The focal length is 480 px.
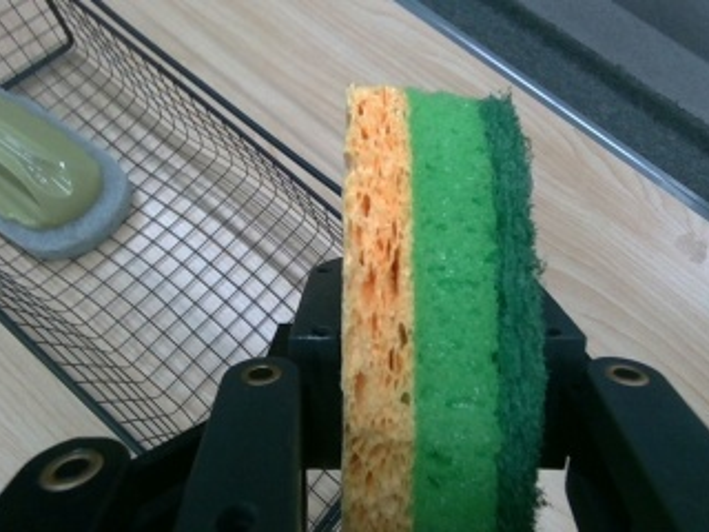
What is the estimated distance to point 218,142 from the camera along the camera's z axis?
0.35 m

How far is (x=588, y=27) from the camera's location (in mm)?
1345

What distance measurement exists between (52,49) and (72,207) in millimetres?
161

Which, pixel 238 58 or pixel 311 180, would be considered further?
pixel 238 58

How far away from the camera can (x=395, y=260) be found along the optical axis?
0.220 feet

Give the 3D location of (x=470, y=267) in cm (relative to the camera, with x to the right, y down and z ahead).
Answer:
(1.6, 0.0, 6.6)

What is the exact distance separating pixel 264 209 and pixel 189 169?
6.3 cm

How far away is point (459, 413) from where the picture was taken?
0.202 feet

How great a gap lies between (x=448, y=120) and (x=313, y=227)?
26.7 cm

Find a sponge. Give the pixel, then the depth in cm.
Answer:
(444, 322), 6.4 cm

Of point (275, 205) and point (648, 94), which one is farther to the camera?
point (648, 94)

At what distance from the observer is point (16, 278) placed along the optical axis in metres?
0.31

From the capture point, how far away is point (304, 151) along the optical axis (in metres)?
0.36

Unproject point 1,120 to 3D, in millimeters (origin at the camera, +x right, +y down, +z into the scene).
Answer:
(-213, -88, 298)

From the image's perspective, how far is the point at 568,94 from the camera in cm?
125.5

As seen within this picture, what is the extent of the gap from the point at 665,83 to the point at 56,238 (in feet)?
4.99

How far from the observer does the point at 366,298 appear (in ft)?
0.22

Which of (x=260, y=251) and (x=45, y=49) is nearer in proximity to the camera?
(x=260, y=251)
